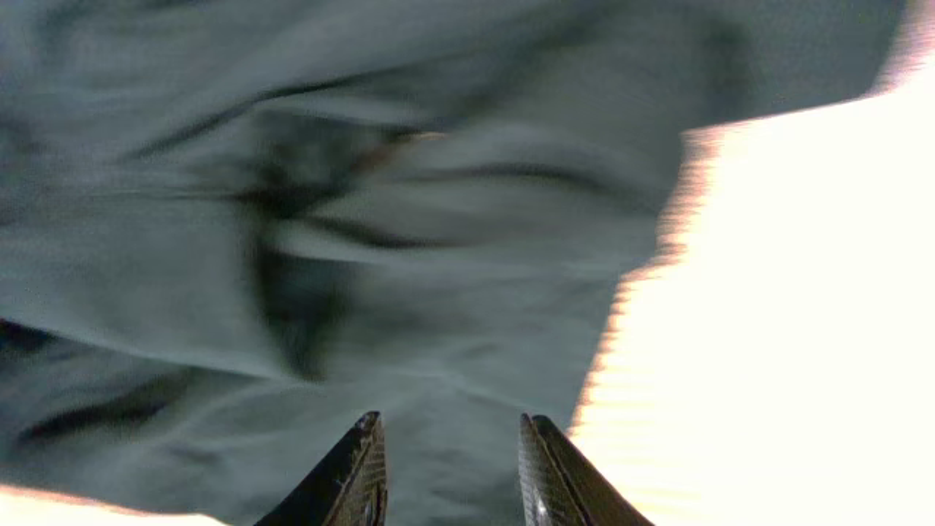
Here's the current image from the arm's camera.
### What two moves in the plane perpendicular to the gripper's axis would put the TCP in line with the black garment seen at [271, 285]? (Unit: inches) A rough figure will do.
You'd move 3 inches left and 1 inch down.

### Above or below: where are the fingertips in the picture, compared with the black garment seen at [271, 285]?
The fingertips appear below the black garment seen at [271, 285] in the picture.

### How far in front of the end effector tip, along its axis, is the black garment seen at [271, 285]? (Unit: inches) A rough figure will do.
5 inches in the pointing direction.

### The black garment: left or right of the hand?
I'd say left.

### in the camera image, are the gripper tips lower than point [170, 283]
Yes.

